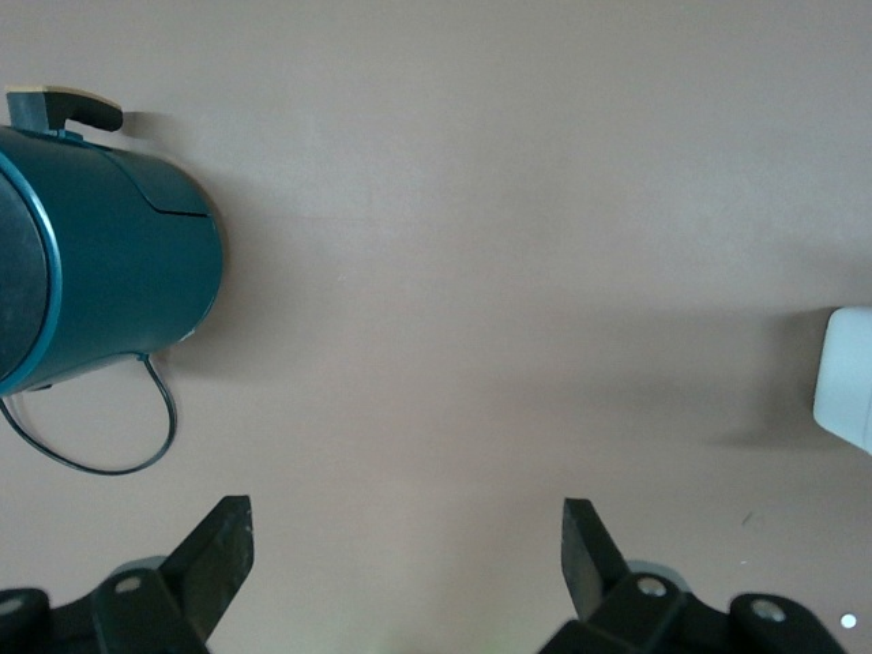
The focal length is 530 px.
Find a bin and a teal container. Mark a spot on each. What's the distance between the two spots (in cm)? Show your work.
Bin: pixel (846, 387), depth ≈ 54.6 cm
Teal container: pixel (102, 281), depth ≈ 42.2 cm
Gap across the image ≈ 70.3 cm
Depth gap = 54.6 − 42.2 = 12.4 cm
Distance = √(gap across the image² + depth gap²) = √(70.3² + 12.4²) = 71.4 cm
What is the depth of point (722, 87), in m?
0.561
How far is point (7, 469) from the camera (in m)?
0.678
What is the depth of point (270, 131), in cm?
59.3
